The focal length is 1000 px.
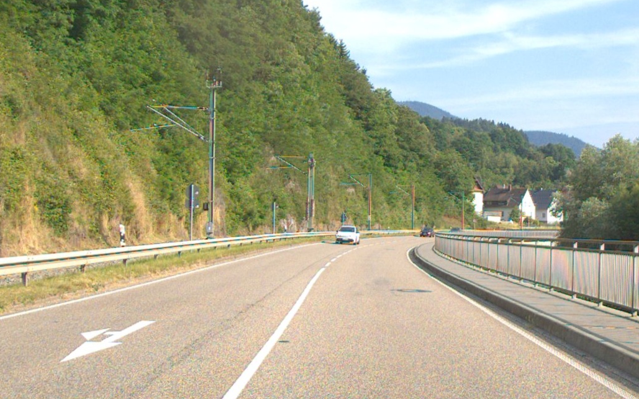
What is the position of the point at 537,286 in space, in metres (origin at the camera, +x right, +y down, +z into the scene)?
(5.42, 2.07, 24.59)

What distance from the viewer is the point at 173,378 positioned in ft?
32.7

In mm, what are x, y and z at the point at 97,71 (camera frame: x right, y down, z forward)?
(-13877, -7662, 64227)

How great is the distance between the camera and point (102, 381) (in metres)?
9.76

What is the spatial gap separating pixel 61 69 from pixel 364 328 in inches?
2130

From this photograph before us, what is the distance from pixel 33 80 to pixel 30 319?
4352cm

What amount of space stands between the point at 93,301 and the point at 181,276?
390 inches

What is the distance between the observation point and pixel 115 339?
530 inches

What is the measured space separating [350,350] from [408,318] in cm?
492

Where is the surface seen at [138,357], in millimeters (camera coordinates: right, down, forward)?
(-2070, 1728, 11643)

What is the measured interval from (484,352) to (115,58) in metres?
68.7

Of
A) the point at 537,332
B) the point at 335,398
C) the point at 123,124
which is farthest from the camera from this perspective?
the point at 123,124

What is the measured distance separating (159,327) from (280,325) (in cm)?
186

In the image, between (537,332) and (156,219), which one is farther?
(156,219)

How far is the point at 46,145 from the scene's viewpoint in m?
52.3

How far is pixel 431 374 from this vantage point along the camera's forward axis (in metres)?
10.5

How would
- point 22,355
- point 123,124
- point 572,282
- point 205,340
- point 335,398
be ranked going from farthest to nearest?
1. point 123,124
2. point 572,282
3. point 205,340
4. point 22,355
5. point 335,398

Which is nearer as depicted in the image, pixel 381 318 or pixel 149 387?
pixel 149 387

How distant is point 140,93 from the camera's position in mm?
72884

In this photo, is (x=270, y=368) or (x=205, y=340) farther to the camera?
(x=205, y=340)

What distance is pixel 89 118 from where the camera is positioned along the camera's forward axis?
64.8 m

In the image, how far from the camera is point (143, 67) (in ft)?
261

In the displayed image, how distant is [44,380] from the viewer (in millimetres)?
9858
